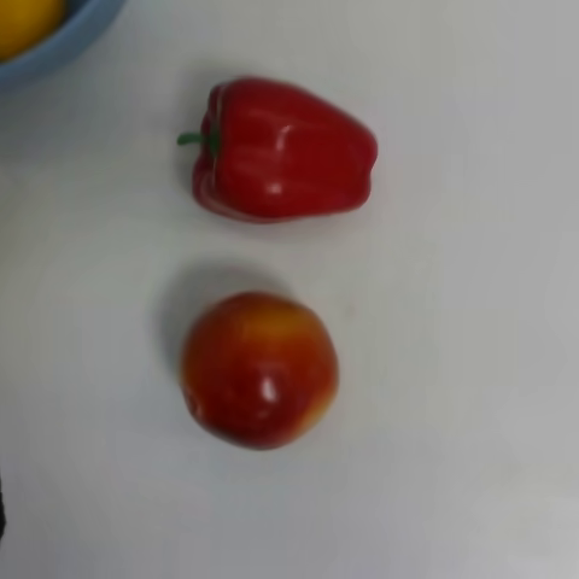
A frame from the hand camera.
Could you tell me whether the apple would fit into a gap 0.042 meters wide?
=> No
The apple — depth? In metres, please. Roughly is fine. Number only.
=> 0.32
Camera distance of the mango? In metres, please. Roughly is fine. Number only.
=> 0.35
